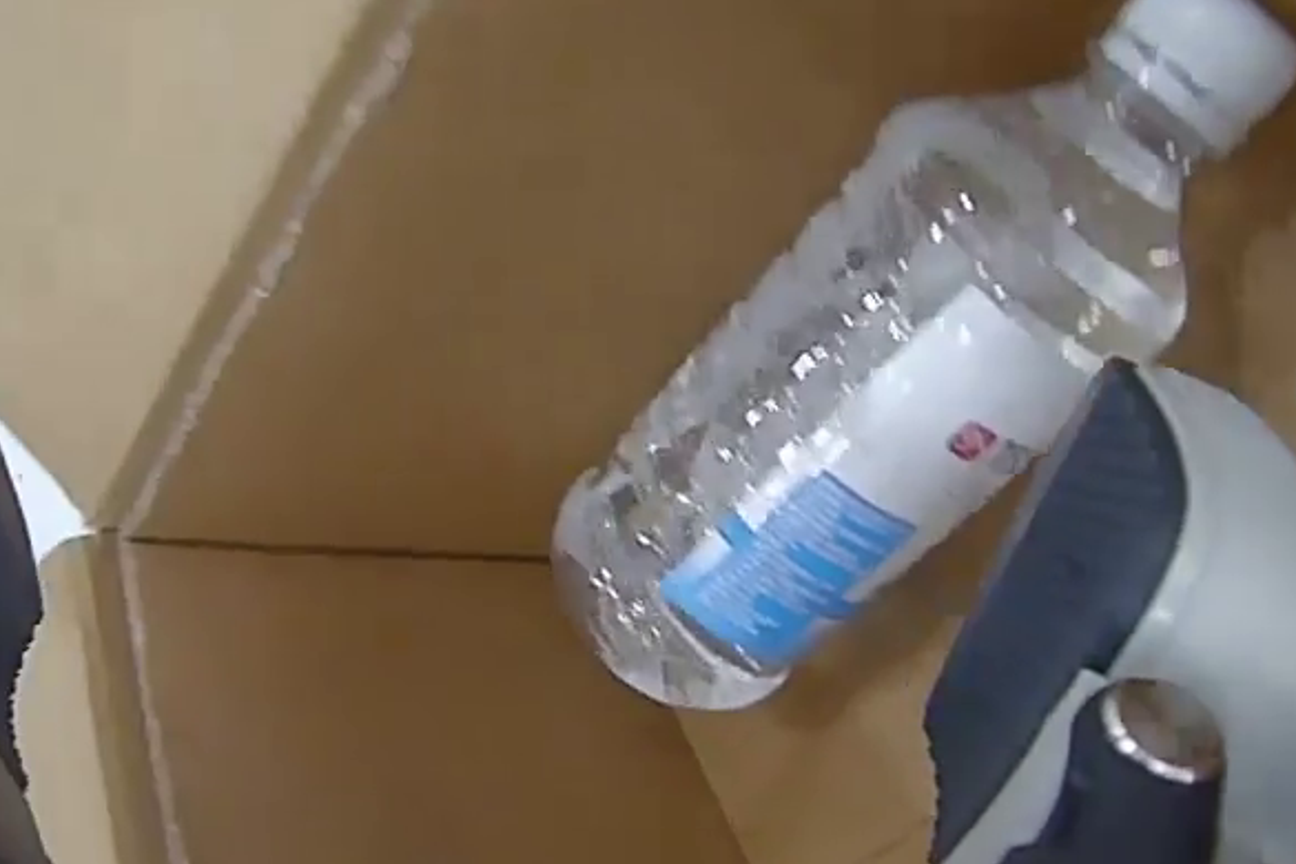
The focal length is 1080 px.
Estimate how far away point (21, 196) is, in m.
0.236
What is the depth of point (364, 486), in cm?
26.0
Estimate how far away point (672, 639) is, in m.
0.245
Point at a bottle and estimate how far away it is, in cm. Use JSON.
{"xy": [936, 324], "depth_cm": 19.9}
